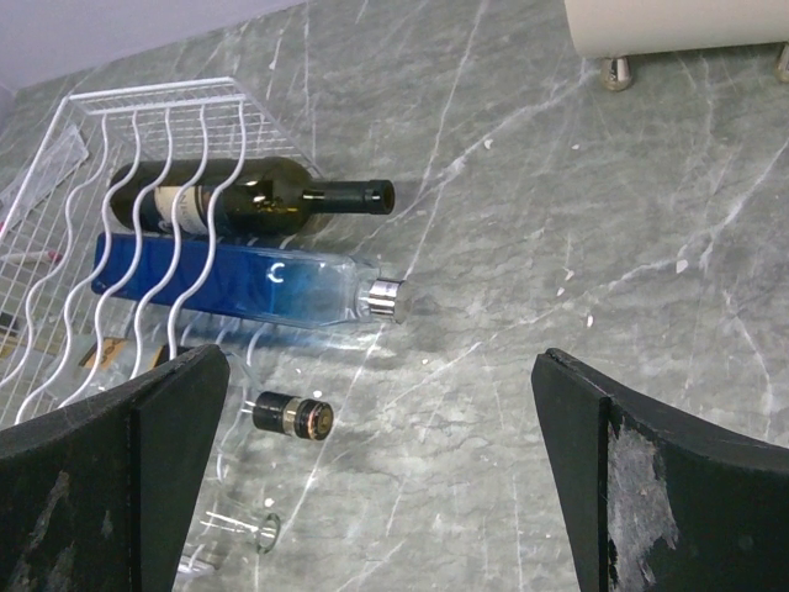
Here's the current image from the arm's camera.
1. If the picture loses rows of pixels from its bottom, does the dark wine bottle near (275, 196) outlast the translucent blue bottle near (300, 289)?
Yes.
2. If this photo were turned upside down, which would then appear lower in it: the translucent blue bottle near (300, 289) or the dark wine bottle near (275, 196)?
The dark wine bottle.
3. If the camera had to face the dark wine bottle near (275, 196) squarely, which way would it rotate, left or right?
Left.
